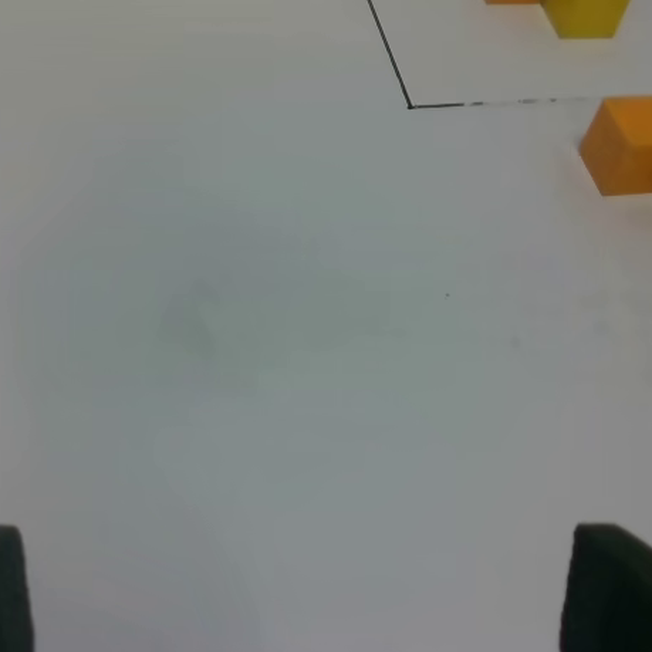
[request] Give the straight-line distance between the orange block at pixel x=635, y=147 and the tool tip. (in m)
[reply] It's 0.412 m.
